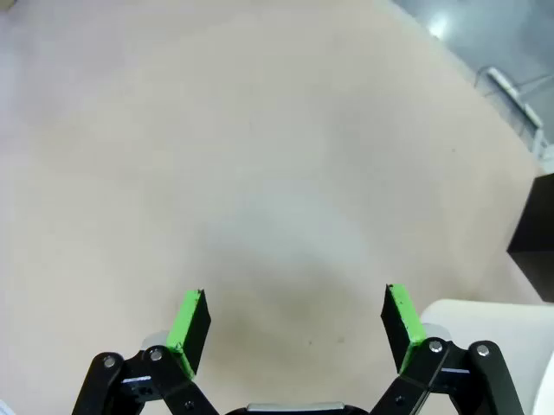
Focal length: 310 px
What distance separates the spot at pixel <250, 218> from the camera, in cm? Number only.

25

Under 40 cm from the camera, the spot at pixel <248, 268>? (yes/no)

Yes.

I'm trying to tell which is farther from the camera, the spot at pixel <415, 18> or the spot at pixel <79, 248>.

spot at pixel <415, 18>

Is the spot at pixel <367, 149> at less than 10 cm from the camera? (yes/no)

No.

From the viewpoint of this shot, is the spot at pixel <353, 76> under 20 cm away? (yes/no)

No.

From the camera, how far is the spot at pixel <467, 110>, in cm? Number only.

29

